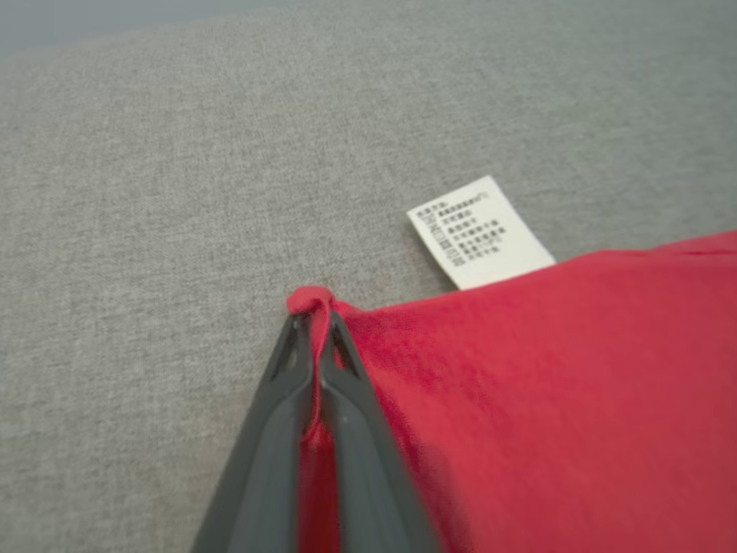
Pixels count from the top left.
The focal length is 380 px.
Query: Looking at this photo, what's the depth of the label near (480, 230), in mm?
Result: About 111 millimetres
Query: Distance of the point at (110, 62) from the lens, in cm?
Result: About 16.3 centimetres
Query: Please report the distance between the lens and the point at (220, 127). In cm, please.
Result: About 13.6 centimetres
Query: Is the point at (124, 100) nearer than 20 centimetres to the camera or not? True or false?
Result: True
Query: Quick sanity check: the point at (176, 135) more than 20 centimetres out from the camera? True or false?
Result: False
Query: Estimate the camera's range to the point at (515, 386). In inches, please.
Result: About 3.5 inches
